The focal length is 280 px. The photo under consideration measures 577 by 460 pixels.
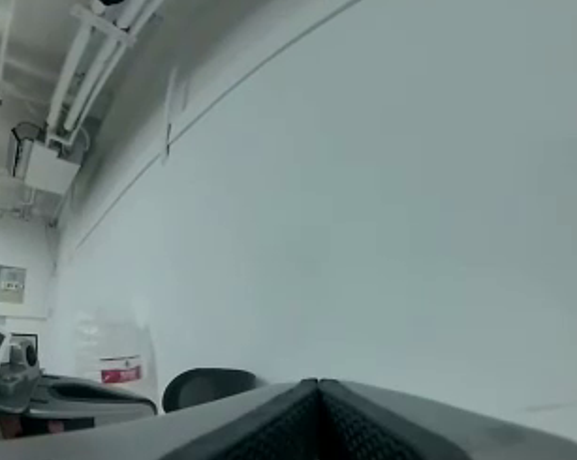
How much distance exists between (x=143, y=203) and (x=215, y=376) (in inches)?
42.58

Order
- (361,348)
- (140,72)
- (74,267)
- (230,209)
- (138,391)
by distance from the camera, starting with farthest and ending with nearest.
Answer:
(74,267) > (140,72) > (138,391) > (230,209) > (361,348)

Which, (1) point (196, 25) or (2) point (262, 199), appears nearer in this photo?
(2) point (262, 199)

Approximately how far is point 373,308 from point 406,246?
5.50 inches

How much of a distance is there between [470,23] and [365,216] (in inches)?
20.34

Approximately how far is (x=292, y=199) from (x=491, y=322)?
20.90 inches

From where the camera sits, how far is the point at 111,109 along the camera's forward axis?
8.781 feet

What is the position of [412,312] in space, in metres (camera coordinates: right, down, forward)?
(0.227, 0.152, 0.478)

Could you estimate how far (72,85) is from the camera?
1849mm

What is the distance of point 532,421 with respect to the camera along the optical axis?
0.959 ft

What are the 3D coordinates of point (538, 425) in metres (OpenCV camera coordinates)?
(0.383, 0.302, 0.284)

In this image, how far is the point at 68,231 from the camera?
330.9 cm

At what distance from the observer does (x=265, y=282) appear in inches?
29.20

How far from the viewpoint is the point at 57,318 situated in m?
3.234

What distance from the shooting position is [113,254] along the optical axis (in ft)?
5.594

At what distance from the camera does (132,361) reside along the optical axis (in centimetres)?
107.8

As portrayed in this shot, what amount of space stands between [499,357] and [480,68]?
1.833 ft

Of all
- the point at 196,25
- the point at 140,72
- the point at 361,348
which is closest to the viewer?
the point at 361,348

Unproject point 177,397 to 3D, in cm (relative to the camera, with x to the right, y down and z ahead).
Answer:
(-33.5, 48.3, 73.7)

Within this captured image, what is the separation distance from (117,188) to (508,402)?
2307 millimetres

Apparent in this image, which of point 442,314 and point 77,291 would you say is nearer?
point 442,314

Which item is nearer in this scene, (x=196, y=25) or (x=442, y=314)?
(x=442, y=314)

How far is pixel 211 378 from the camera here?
73.2 cm
